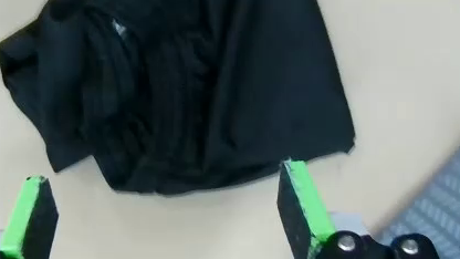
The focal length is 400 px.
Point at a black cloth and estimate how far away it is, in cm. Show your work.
Location: (176, 63)
Edge pixels: (19, 106), (320, 13)
Size in the image = √((320 - 19)² + (106 - 13)²) = 315 px
True size ≈ 24.3 cm
Depth = focal length × true size / size in the image = 400 × 24.3 / 315 = 30.9 cm
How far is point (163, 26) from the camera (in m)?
0.277
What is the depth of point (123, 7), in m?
0.273
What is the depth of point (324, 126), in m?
0.302
